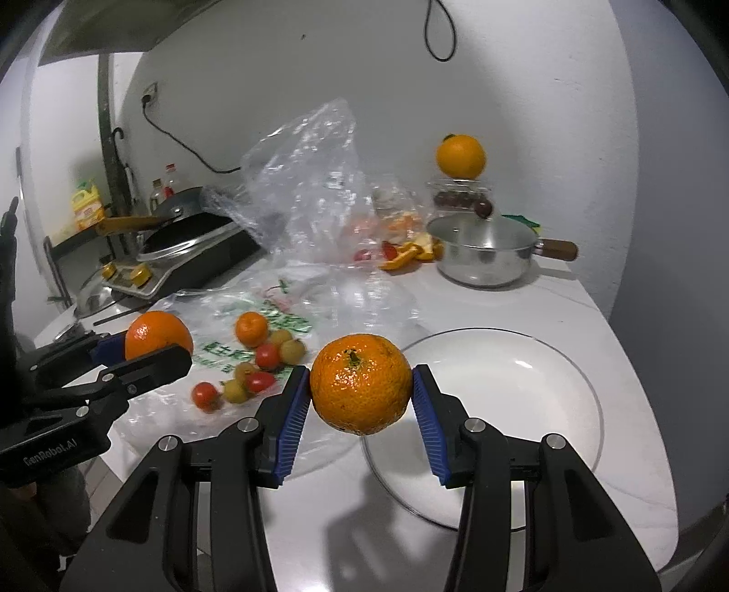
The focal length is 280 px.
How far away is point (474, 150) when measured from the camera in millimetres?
428

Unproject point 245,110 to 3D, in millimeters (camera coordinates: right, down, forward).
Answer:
(-317, -521, 608)

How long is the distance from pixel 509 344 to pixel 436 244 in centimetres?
19.0

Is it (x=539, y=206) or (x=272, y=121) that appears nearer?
(x=539, y=206)

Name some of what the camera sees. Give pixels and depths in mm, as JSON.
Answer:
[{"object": "lidded pot", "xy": [488, 255], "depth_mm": 319}, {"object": "small mandarin", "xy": [252, 328], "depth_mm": 290}, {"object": "bowl", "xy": [524, 410], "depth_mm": 179}]

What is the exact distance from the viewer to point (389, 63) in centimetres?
46.8

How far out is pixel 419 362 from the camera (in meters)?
0.224

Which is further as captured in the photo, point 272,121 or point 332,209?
point 272,121

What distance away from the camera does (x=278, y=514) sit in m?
0.140

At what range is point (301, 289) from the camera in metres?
0.333

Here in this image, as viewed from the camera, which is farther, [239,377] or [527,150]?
[527,150]

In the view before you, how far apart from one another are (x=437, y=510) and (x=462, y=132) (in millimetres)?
653

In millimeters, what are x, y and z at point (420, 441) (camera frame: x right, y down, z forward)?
(43, 100, 177)

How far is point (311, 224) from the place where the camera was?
401 millimetres

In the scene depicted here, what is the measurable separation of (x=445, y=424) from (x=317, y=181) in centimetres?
39.8

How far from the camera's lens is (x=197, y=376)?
10.38 inches

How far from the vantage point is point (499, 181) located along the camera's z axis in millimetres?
546

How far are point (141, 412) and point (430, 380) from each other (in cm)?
29.1
